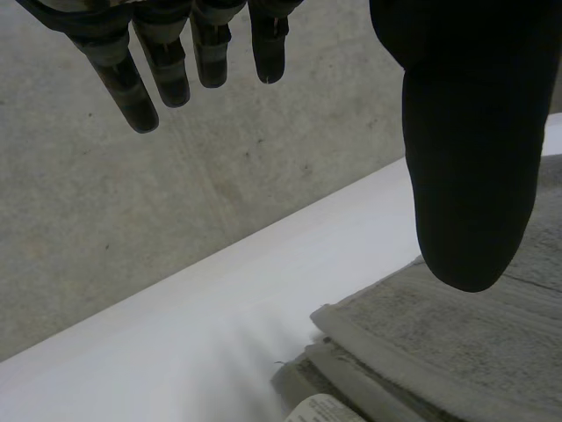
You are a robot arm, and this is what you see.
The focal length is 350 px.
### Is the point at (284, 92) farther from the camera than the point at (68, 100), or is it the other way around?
Of the two, the point at (284, 92) and the point at (68, 100), the farther is the point at (284, 92).

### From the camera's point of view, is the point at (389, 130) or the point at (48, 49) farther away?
Seen from the camera, of the point at (48, 49) and the point at (389, 130) the further one is the point at (389, 130).

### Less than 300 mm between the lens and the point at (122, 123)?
no

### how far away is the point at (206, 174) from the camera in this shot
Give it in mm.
The point at (206, 174) lies at roughly 673 mm from the camera.

